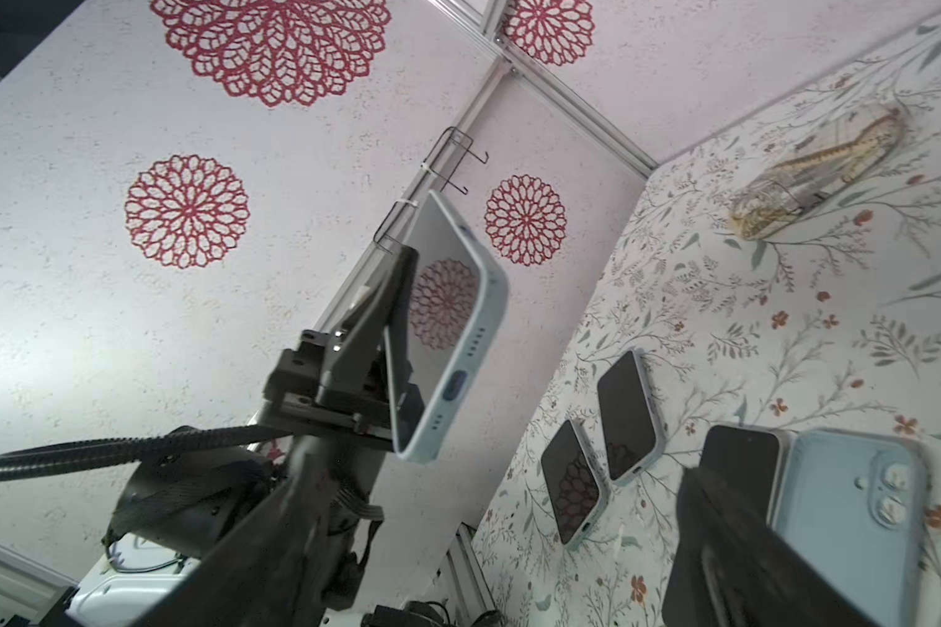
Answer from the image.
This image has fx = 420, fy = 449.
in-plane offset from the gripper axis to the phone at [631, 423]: right: 5.5 inches, then down: 10.7 inches
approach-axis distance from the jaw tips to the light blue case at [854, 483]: 4.2 inches
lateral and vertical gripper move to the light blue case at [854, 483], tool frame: right: 8.6 inches, then down: 5.8 inches
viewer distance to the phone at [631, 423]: 17.9 inches
